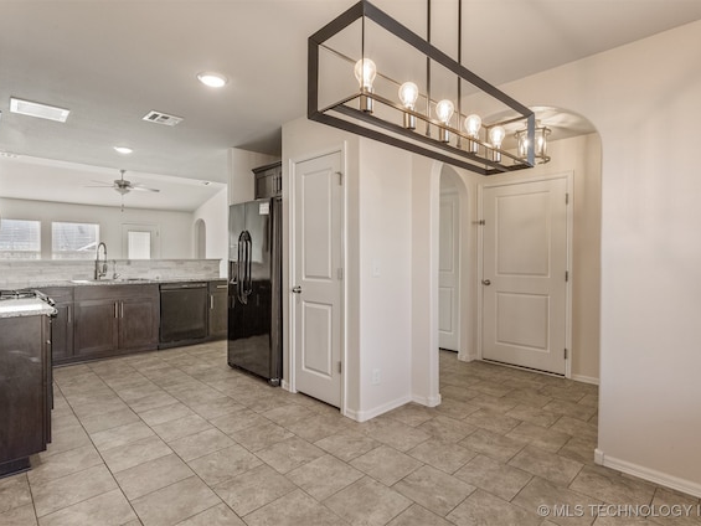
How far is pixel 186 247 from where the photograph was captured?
8398mm

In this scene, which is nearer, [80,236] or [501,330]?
[501,330]

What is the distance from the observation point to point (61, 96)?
10.3 ft

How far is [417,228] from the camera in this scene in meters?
3.31

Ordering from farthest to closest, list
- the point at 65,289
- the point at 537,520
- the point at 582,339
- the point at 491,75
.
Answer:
the point at 65,289, the point at 582,339, the point at 491,75, the point at 537,520

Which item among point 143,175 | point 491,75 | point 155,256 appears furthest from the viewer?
point 155,256

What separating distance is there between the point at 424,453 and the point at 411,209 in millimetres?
1882

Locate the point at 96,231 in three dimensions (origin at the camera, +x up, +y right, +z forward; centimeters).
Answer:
(60, -478, 763)

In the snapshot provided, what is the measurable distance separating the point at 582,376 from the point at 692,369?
199 cm

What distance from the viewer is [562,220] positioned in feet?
13.1

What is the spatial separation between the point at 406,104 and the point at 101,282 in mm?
5093

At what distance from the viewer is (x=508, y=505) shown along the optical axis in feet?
6.27

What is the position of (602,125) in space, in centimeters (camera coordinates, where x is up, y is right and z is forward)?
(82, 151, 229)

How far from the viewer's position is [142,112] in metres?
3.47

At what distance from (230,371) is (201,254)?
448 centimetres

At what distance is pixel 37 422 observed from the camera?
7.85ft

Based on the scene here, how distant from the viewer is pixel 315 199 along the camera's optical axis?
3.37 m

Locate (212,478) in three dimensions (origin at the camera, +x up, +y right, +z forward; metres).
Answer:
(-1.20, -0.76, 2.22)

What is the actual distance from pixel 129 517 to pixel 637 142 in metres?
3.28

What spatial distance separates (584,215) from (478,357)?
198 cm

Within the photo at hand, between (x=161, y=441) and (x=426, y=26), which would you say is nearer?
(x=426, y=26)

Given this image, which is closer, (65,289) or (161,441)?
(161,441)

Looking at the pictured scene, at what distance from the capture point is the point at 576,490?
2025 millimetres
